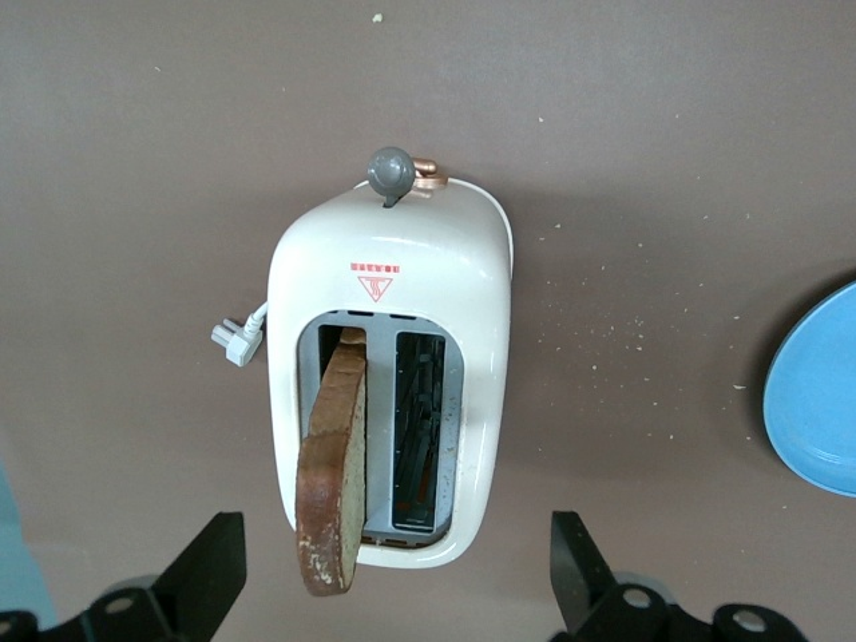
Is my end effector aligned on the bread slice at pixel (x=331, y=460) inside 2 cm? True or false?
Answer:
false
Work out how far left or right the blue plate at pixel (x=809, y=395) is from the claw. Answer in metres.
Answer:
0.308 m right
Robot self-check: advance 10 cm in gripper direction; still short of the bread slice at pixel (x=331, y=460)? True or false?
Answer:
false
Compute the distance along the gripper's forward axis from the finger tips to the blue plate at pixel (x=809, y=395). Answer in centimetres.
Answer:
24.1 cm
